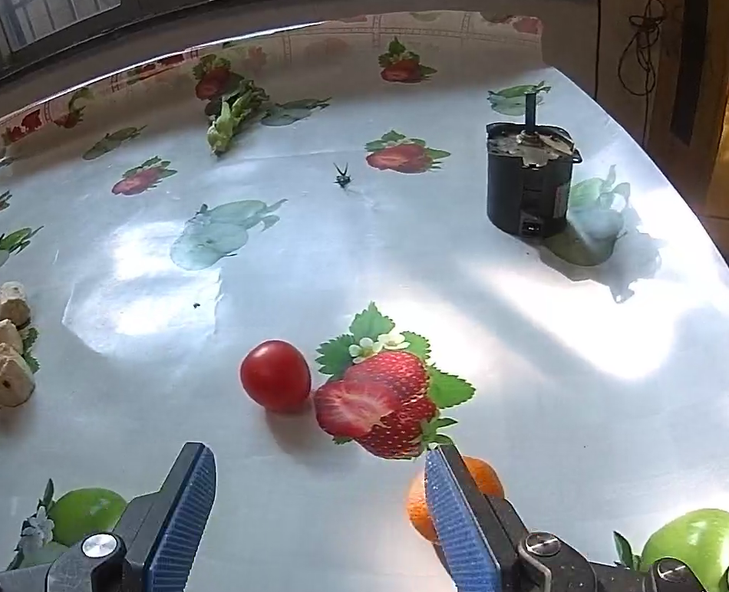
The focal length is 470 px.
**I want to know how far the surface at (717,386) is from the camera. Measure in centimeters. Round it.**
19

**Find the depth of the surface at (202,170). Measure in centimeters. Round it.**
43

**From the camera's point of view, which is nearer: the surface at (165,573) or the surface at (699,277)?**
surface at (165,573)

